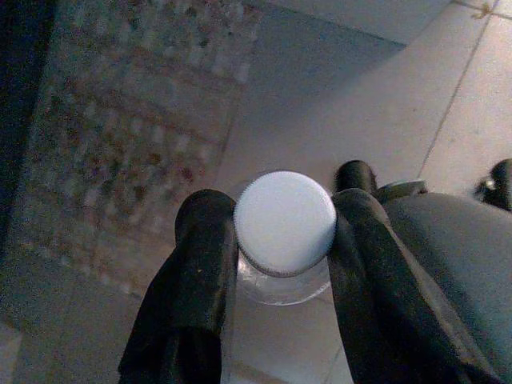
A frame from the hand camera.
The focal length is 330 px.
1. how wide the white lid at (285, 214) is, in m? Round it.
0.03 metres
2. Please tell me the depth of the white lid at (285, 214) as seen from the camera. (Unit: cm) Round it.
9 centimetres
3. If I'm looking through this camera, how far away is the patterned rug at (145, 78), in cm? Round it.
63 centimetres
